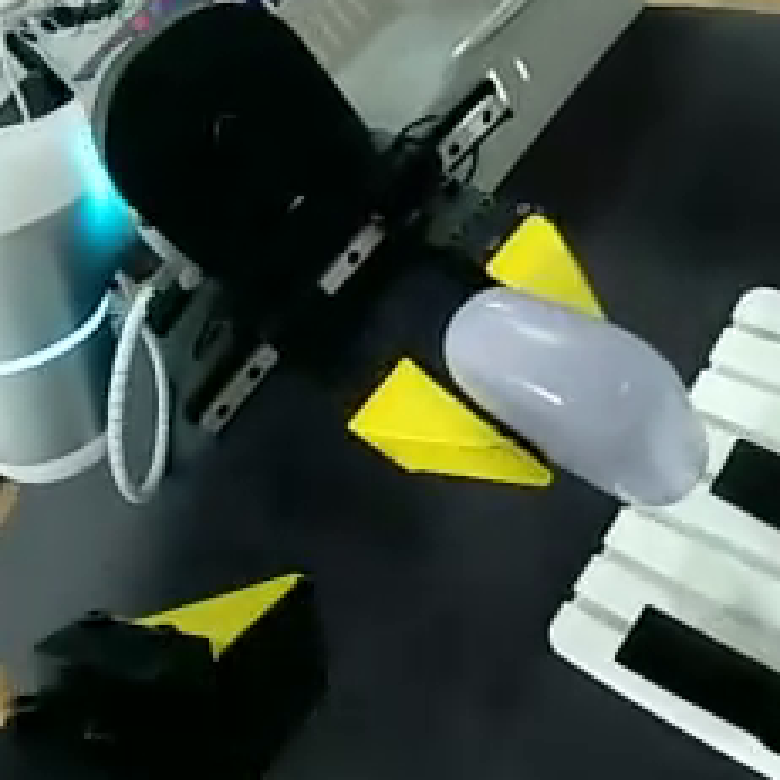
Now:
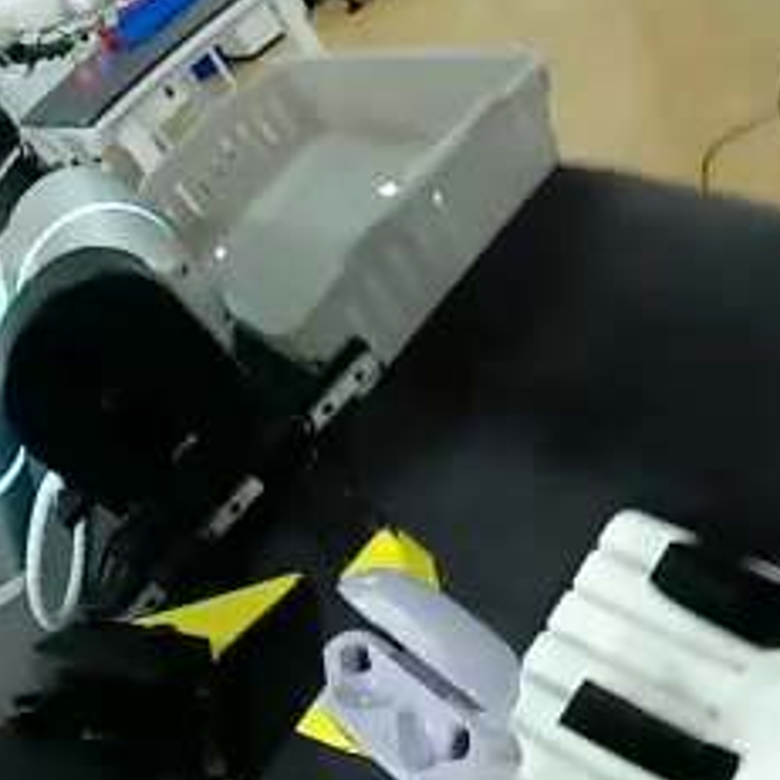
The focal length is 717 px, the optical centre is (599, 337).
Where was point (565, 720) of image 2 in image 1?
[716, 490]
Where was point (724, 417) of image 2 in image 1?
out of view
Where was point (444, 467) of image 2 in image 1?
hidden
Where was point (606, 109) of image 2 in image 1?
hidden
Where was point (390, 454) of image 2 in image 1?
hidden
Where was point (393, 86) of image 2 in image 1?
out of view
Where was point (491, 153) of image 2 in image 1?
out of view
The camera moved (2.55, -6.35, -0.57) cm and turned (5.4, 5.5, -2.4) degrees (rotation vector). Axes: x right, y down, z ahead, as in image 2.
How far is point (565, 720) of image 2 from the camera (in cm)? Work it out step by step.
Same point in image 1: (716, 490)
Lens distortion: too large to triangulate
Estimated depth ≈ 21.8 cm
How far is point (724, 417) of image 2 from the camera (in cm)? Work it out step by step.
Same point in image 1: out of view, so can't triangulate
Estimated depth ≈ 31.5 cm
